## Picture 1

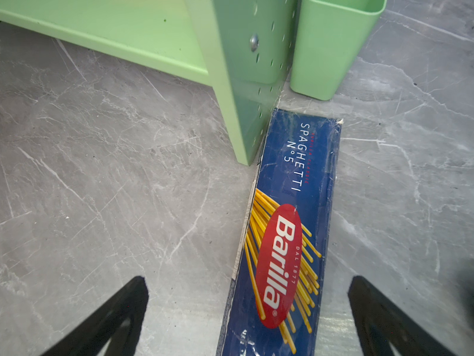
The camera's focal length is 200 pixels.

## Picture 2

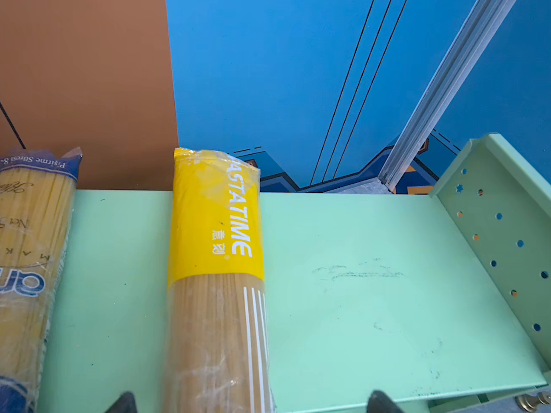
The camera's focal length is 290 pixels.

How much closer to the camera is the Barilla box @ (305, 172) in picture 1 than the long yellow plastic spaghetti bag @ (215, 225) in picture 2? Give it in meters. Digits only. 0.045
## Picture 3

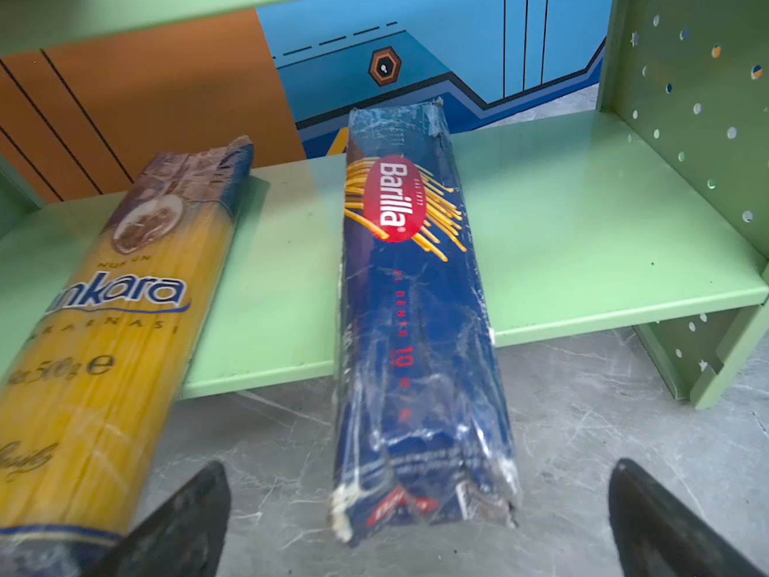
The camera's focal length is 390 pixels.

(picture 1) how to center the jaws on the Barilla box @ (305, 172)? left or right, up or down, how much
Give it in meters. right by 0.052 and up by 0.006
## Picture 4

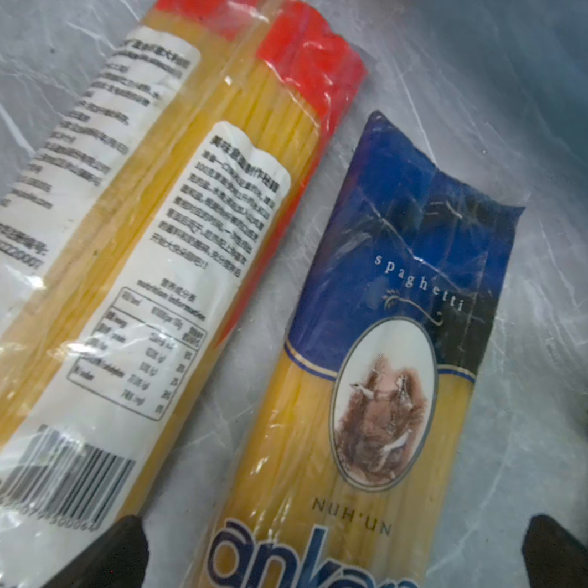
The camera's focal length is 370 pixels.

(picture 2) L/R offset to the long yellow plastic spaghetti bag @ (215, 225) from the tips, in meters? left by 0.028
